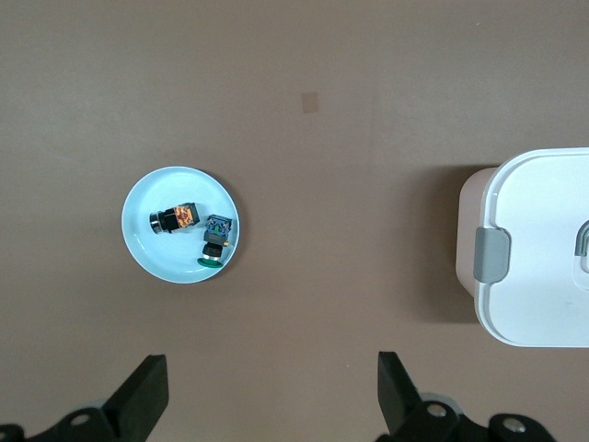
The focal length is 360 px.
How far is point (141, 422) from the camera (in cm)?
12.4
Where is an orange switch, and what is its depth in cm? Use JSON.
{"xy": [174, 218], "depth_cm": 53.9}
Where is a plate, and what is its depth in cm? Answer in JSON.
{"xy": [147, 251], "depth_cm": 57.8}
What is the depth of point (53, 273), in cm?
59.2
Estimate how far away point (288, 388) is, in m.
0.612
